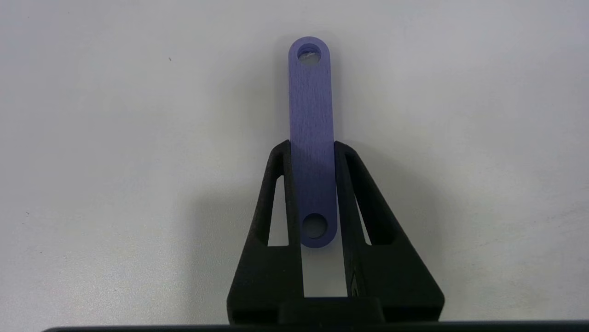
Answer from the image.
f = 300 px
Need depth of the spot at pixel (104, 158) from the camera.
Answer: 12.8 cm
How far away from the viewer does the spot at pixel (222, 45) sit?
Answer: 13.6 cm
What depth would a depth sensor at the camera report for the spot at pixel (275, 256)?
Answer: 7.6 cm
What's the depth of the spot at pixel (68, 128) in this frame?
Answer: 13.1 cm
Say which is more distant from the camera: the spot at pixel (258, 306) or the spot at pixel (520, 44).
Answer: the spot at pixel (520, 44)
